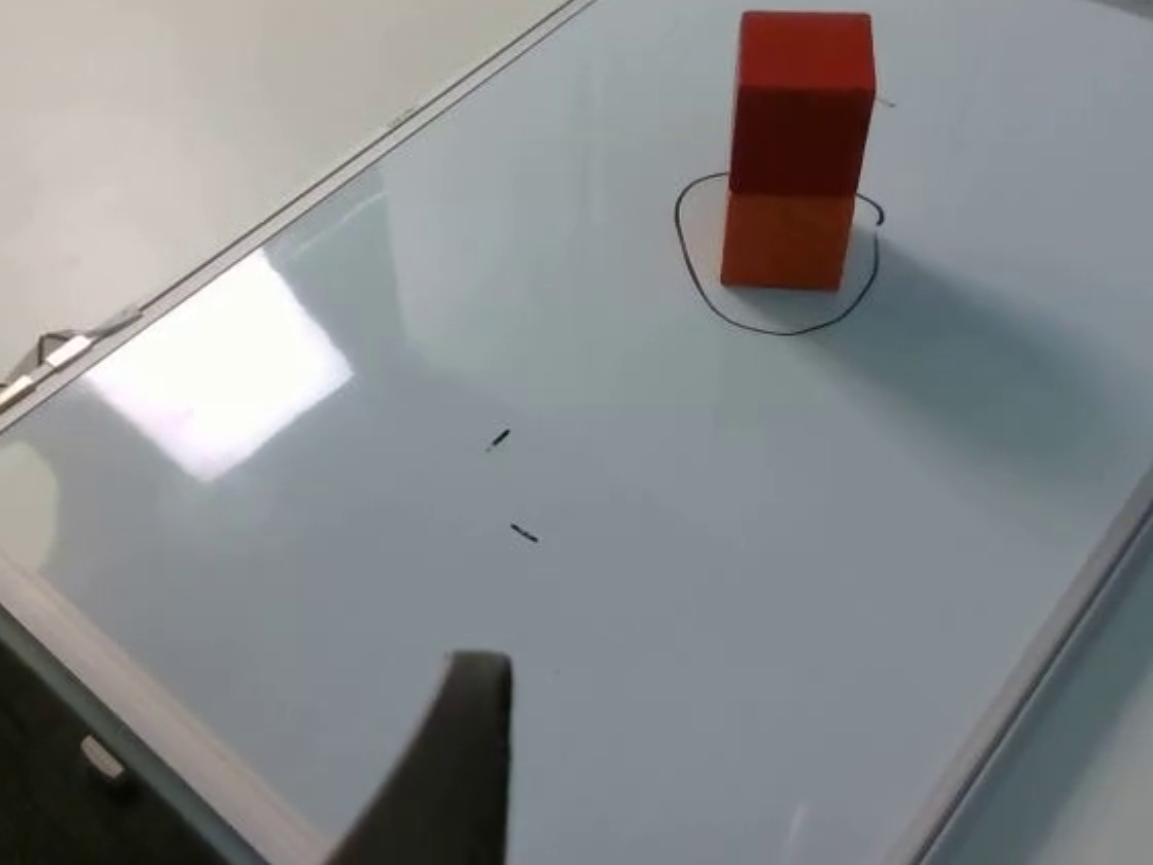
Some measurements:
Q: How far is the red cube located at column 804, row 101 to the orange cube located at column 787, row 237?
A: 64 mm
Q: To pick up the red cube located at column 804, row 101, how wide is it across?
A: 48 mm
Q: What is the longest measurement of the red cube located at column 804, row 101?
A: 69 mm
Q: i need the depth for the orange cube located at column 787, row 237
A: 508 mm
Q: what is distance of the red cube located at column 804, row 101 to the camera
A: 461 mm
